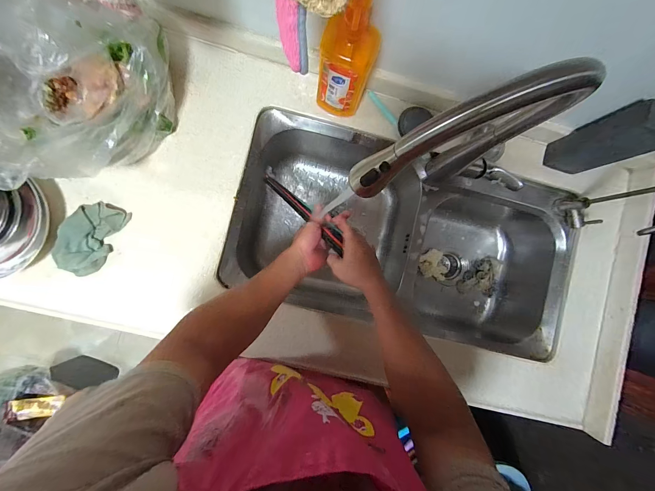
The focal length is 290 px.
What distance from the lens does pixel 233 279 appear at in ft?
1.951

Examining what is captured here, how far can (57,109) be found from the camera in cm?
46.1

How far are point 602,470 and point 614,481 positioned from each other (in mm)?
26

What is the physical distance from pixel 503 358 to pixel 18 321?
1998 mm

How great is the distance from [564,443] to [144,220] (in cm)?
110.0

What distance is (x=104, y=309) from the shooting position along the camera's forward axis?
561mm

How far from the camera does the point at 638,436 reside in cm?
57.5

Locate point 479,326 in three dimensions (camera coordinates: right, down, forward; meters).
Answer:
(0.423, 0.226, 0.803)

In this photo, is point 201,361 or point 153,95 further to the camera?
point 153,95

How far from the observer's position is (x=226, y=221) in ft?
1.895

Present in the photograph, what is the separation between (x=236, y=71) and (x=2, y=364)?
1774mm

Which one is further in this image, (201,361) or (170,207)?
(170,207)

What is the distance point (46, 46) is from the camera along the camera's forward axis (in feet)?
1.212

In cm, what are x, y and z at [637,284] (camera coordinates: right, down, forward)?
(65.4, 8.2, 60.6)

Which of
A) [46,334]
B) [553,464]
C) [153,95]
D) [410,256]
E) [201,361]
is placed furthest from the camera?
[46,334]

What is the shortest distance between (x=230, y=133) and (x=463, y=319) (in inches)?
30.87

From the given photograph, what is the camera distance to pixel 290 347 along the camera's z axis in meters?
0.580

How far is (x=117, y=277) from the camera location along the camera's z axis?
1.839 feet

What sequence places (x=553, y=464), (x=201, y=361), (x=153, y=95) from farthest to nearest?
1. (x=553, y=464)
2. (x=153, y=95)
3. (x=201, y=361)

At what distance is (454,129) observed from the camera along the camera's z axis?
26.4 cm

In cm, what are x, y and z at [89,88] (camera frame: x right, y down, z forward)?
(-36.5, -24.0, 44.0)

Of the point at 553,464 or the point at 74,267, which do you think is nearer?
the point at 74,267

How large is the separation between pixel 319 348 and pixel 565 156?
2.064 ft
